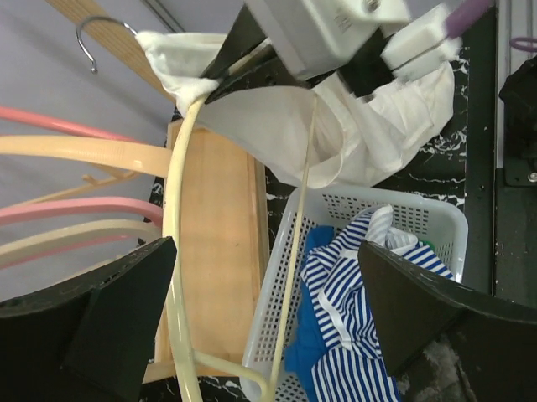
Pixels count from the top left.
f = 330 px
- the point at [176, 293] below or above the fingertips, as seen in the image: Below
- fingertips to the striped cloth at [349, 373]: 327 mm
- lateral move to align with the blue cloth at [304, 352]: Right: 51 mm
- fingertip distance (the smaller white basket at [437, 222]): 389 mm
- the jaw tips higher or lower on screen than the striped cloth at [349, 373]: Higher
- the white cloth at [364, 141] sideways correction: Right: 117 mm
